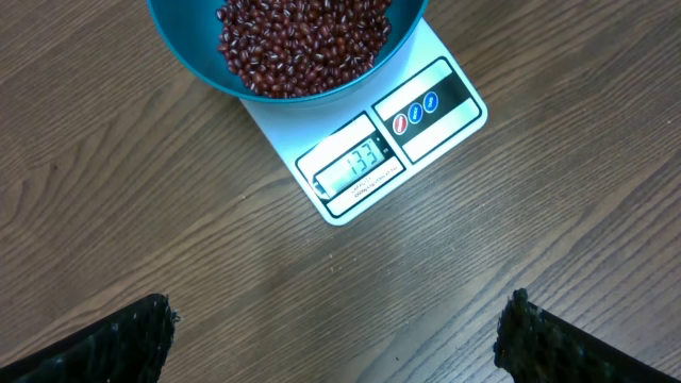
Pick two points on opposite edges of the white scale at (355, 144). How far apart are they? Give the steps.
Real size ≈ 15.2 cm
Edges: (288, 167), (450, 53)
Size in pixels = sqrt((450 - 288)^2 + (167 - 53)^2) = 198 px
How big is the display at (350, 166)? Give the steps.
Real size ≈ 5.2 cm
Edges: (323, 186), (378, 148)
Size in pixels = sqrt((378 - 323)^2 + (186 - 148)^2) = 67 px
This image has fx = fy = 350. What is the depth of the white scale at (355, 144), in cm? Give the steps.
Depth = focal length * real size / size in pixels = 350 * 15.2 / 198 = 26.9 cm
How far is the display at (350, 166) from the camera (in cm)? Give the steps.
Depth = focal length * real size / size in pixels = 350 * 5.2 / 67 = 27.2 cm
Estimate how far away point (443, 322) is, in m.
0.273
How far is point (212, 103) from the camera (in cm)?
29.7
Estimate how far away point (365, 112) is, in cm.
26.5
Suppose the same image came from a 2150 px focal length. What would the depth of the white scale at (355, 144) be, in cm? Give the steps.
Depth = focal length * real size / size in pixels = 2150 * 15.2 / 198 = 165.1 cm
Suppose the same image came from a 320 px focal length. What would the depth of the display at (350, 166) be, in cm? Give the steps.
Depth = focal length * real size / size in pixels = 320 * 5.2 / 67 = 24.8 cm
